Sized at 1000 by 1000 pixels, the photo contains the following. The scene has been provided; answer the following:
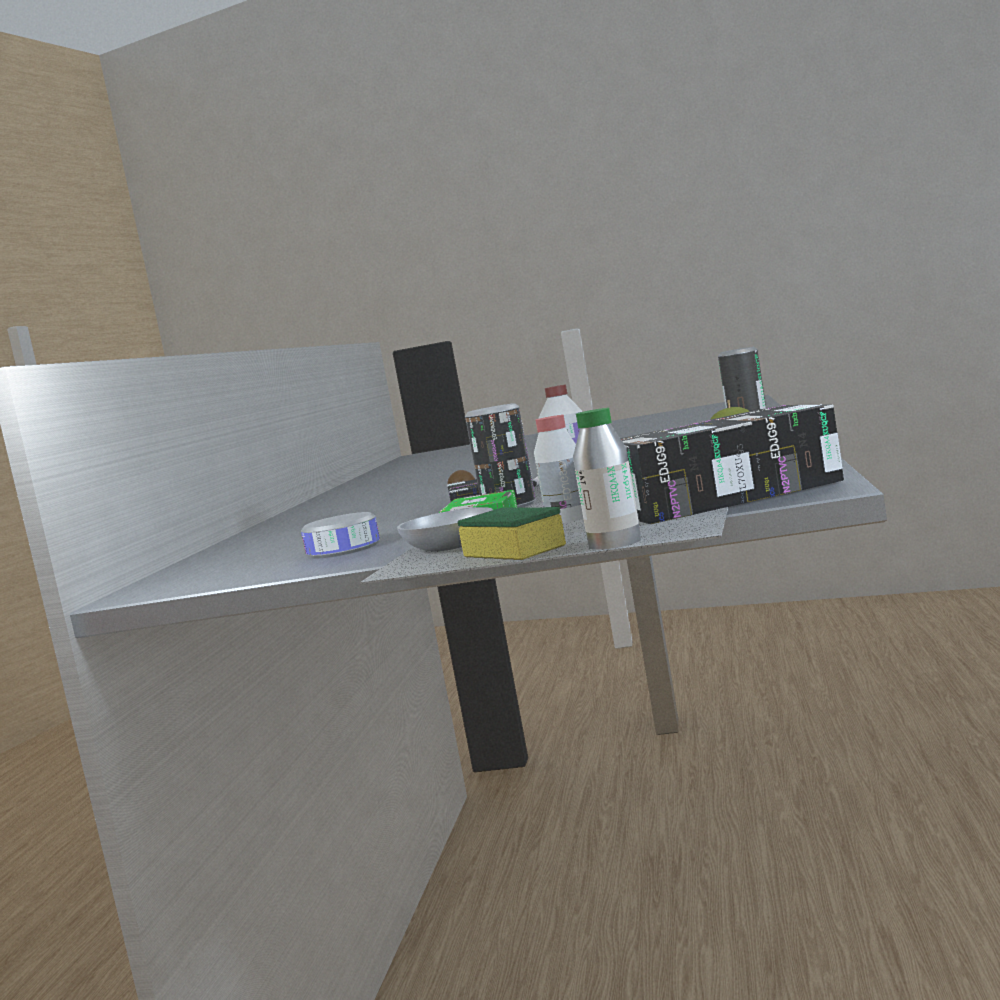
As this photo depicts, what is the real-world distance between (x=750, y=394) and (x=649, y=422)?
72.9 cm

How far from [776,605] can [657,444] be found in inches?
114.47

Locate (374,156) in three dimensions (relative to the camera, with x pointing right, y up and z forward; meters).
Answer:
(-0.468, 1.281, 4.122)

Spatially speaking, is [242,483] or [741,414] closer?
[741,414]

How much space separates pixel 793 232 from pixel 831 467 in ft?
8.89

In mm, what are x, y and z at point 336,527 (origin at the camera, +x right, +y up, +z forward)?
(-179, -30, 1208)

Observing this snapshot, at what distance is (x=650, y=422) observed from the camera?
219.6 cm

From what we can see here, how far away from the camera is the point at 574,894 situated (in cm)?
206.9

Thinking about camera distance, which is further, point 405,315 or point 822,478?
point 405,315

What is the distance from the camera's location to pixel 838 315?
11.753ft

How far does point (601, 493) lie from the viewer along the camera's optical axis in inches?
37.68

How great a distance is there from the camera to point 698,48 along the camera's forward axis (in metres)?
3.60

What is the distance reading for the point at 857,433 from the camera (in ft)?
11.91

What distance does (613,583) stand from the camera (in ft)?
11.80

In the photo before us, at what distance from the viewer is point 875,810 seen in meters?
2.18

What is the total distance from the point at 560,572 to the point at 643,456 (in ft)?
10.25

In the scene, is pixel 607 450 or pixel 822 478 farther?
pixel 822 478
